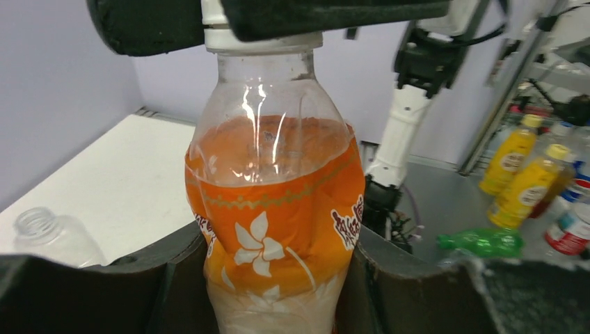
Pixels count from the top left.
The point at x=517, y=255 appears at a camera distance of 61.1 cm.
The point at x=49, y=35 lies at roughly 66.4 cm from the camera.
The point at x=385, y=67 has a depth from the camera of 76.3 cm.
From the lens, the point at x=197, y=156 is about 7.3 cm away.
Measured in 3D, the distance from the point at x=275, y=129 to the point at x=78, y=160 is 90.0 cm.
